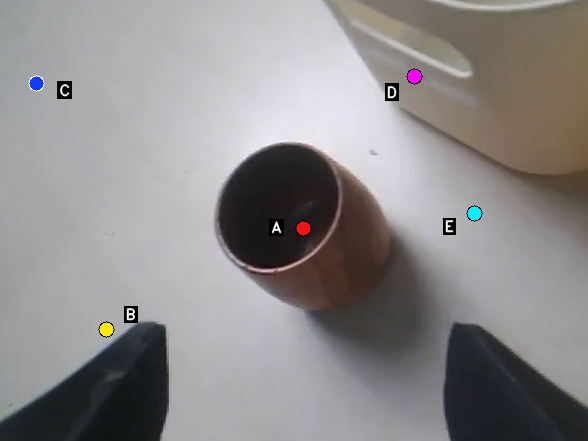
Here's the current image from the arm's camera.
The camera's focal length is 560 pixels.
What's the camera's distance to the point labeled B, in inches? 14.8
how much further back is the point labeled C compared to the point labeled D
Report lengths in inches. 10.4
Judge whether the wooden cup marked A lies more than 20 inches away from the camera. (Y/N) N
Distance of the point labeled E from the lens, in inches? 11.7
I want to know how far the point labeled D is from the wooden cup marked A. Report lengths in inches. 4.2
